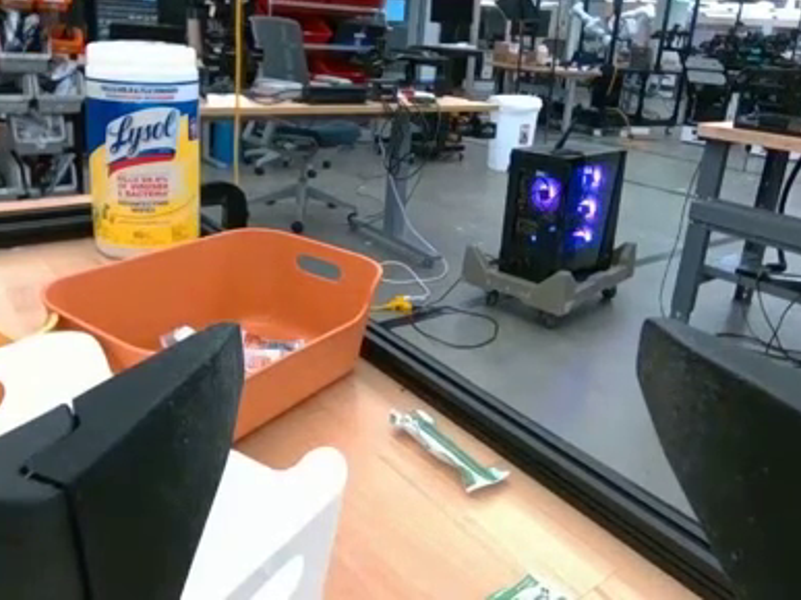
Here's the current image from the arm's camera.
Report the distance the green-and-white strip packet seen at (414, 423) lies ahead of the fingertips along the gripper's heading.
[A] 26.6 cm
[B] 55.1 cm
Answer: [A] 26.6 cm
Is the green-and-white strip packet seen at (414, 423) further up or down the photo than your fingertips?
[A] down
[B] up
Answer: [A] down
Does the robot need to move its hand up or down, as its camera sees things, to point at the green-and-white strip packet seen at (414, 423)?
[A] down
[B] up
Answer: [A] down
